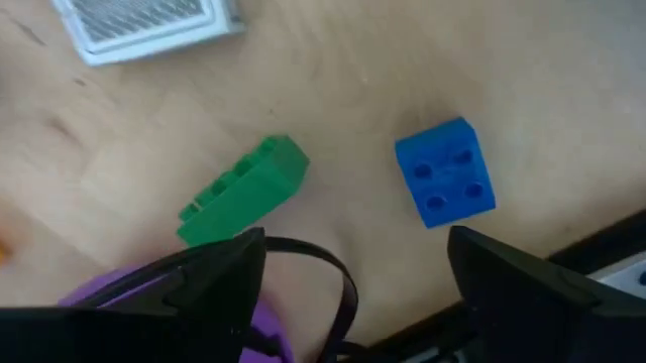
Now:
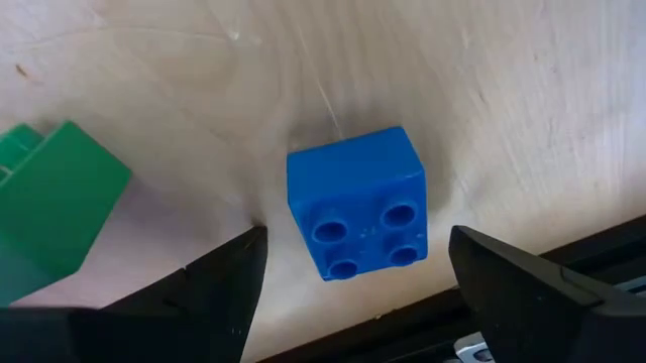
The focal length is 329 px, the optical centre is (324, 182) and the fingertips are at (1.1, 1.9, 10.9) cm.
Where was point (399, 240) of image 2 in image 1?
[467, 177]
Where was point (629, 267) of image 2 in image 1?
out of view
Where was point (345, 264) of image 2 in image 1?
[435, 198]
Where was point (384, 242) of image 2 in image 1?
[458, 180]
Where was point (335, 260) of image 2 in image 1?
[429, 194]
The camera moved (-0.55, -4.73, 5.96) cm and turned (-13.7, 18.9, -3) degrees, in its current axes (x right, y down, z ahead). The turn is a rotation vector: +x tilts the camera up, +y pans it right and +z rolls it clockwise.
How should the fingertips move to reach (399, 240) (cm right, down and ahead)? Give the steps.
Match in image 1: (467, 177)
Lens distortion: small
With the camera's turn undone = (467, 177) rotated by (13.7, -18.9, 3) degrees = (354, 104)
Shift in y = 104 − 240 = -136 px
Pixels from centre = 104 − 182 = -78 px
Depth = (focal length × move down − pixels from centre × move ahead) / shift = (329 × (-4.73) − (-78) × 5.96) / (-136) = (-1556.17 − (-464.88)) / (-136) = -1091.29 / (-136) = 8.0 cm
Right of the camera = (x − centre x) × depth / focal length = (399 − 324) × 8.0 / 329 = 1.8 cm
Down from the camera = (y − centre y) × depth / focal length = (240 − 182) × 8.0 / 329 = 1.4 cm
Offset = (right, down, depth) − fingertips = (1.8, 1.4, 8.0) − (1.1, 1.9, 10.9) = (0.7, -0.5, -2.9) cm
Between the fingers? maybe
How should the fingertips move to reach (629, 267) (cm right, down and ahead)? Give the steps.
Match in image 1: out of view, so can't triangulate
Depth by eye ≈ 12.5 cm
Right of the camera ≈ 11.8 cm
Down from the camera ≈ 3.3 cm
Offset = (right, down, depth) − fingertips = (11.8, 3.3, 12.5) − (1.1, 1.9, 10.9) = (10.7, 1.4, 1.6) cm
Between the fingers? no
